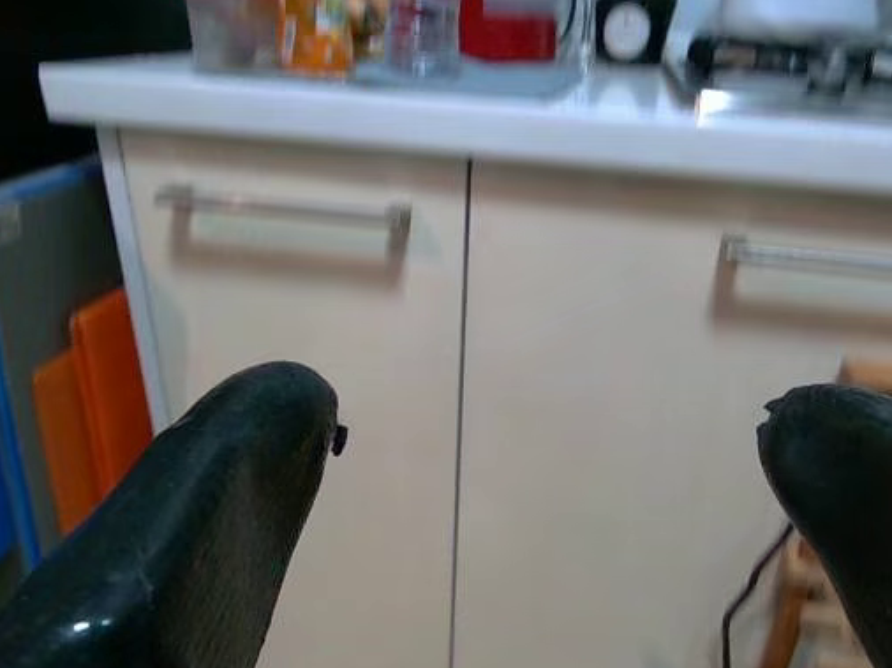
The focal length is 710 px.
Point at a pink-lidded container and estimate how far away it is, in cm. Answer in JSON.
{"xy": [233, 9], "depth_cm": 51.6}
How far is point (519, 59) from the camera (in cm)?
81.5
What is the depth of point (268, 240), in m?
0.571
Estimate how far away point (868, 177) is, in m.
0.461
